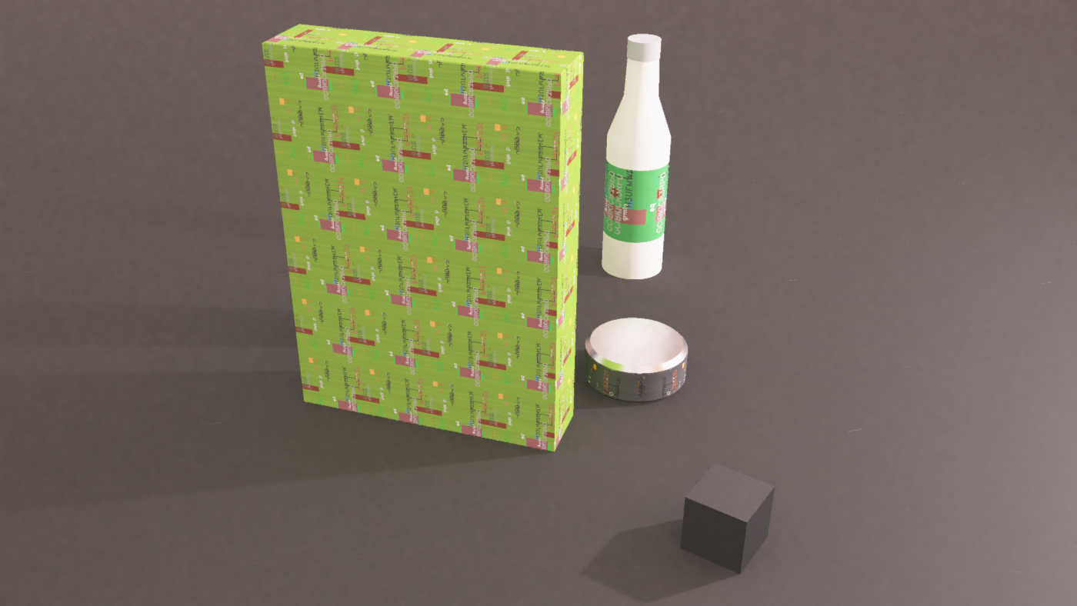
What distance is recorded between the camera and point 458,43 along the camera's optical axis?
734mm

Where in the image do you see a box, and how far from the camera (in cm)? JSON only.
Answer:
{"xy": [431, 226], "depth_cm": 75.9}

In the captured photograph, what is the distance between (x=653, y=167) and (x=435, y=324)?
12.42 inches

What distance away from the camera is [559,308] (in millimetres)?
766

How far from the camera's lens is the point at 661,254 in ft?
3.517

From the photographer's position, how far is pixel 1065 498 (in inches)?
30.59

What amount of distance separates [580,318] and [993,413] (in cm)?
35.9

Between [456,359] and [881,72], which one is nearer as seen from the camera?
[456,359]

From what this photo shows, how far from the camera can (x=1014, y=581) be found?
2.307 feet

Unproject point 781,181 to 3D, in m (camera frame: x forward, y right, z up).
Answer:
(1.287, 0.290, 0.145)

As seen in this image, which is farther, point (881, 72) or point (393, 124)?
point (881, 72)

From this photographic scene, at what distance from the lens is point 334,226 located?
30.90 inches

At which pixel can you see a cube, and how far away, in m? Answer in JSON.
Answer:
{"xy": [727, 517], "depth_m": 0.693}

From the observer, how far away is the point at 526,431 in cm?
81.8

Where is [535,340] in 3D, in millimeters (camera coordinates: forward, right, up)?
(777, -2, -27)

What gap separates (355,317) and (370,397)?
0.235ft

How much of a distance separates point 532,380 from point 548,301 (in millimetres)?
69

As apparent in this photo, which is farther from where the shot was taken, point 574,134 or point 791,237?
point 791,237

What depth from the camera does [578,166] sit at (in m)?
0.752
